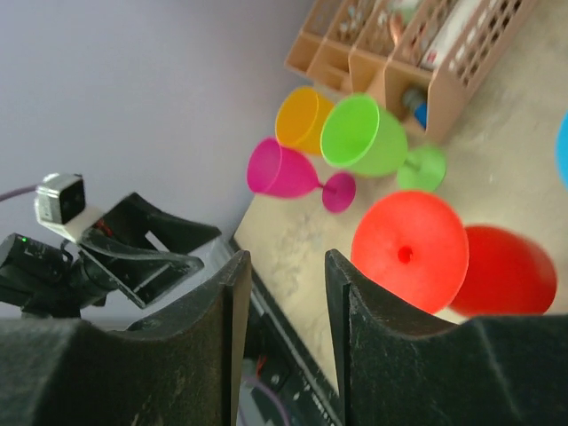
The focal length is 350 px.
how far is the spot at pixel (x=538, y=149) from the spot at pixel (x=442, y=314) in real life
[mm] 223
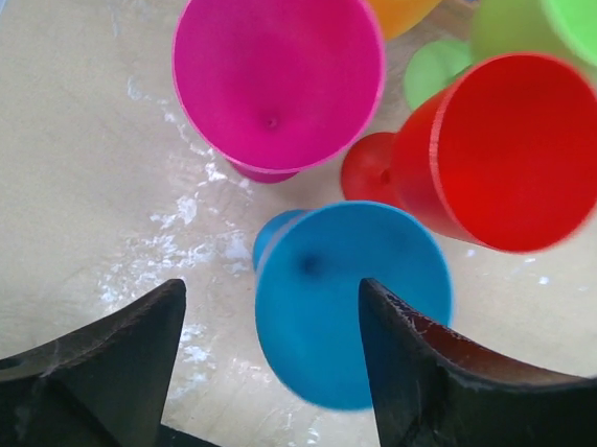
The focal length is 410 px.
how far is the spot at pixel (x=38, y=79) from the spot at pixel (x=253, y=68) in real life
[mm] 183
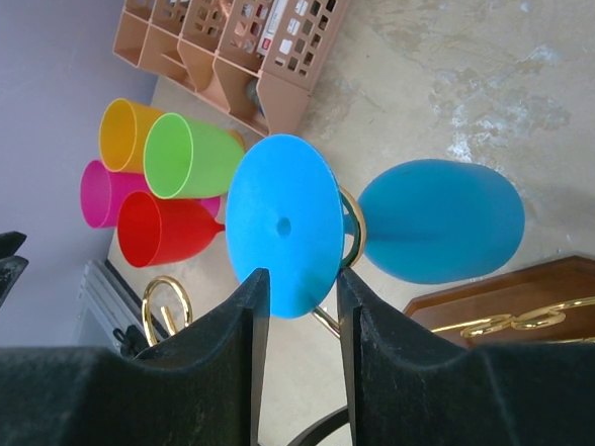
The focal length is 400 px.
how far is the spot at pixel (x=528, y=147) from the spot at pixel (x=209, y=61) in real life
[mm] 407
